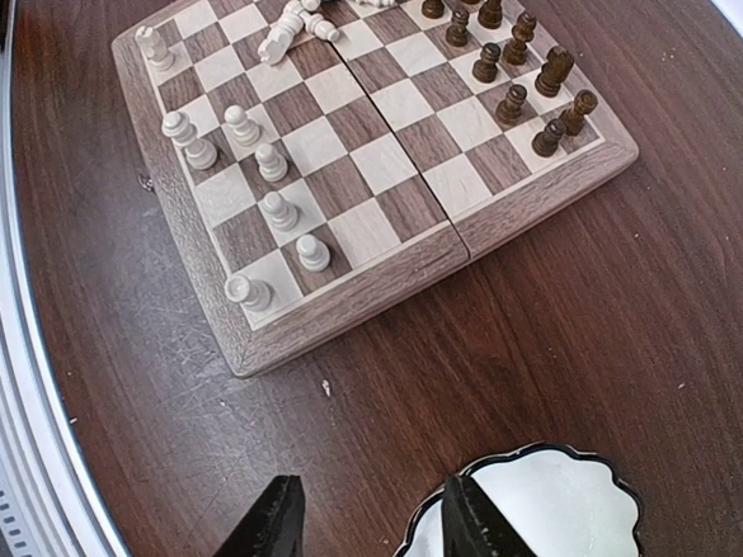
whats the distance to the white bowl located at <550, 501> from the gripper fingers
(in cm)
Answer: Around 15.6 cm, I'd say.
